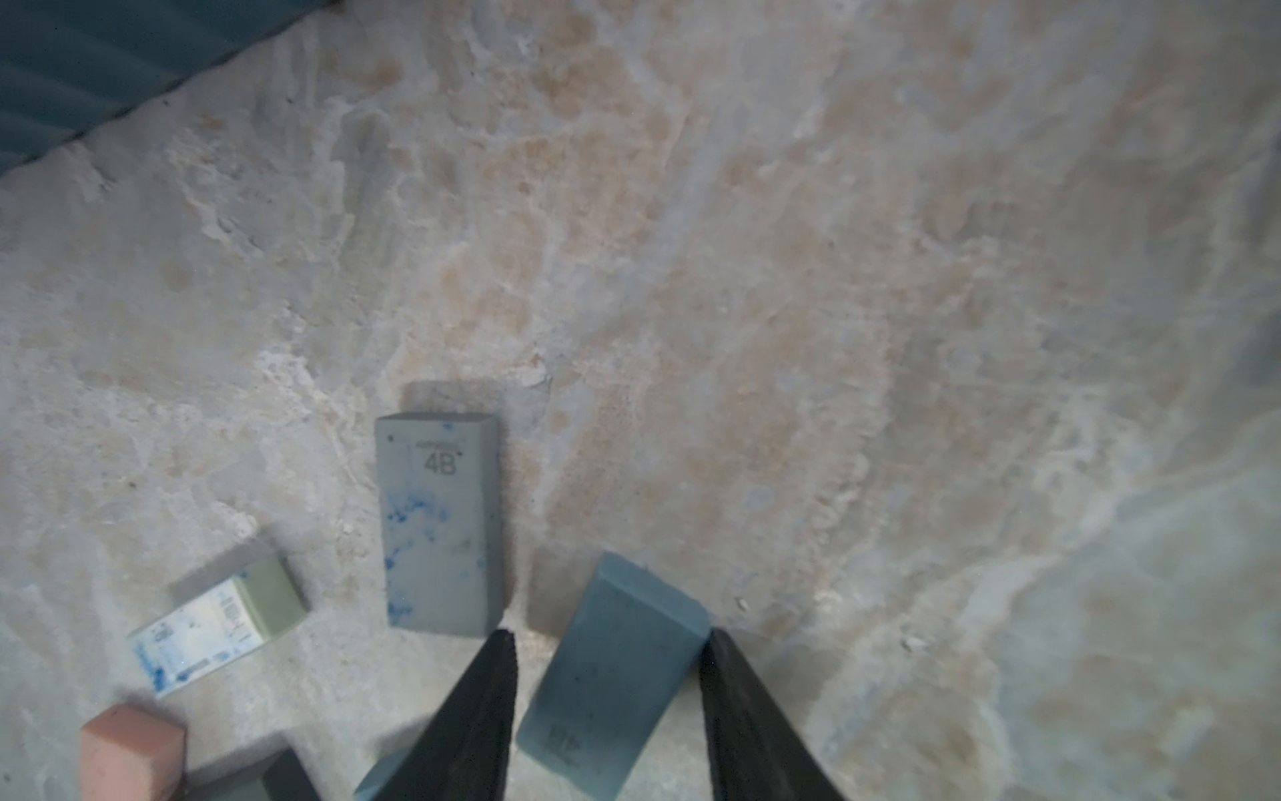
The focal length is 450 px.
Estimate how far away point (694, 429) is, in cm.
9.3
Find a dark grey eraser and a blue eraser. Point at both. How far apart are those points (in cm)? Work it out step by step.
Dark grey eraser: at (438, 452), depth ≈ 9.3 cm
Blue eraser: at (638, 629), depth ≈ 9.0 cm
Difference across the image ≈ 5.3 cm
Depth difference = 9.3 - 9.0 = 0.3 cm
Total distance = √(difference across the image² + depth difference²) = √(5.3² + 0.3²) = 5.3 cm
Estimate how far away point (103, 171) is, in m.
0.112
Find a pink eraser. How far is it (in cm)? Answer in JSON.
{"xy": [131, 746], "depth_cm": 12.1}
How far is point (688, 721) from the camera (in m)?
0.101
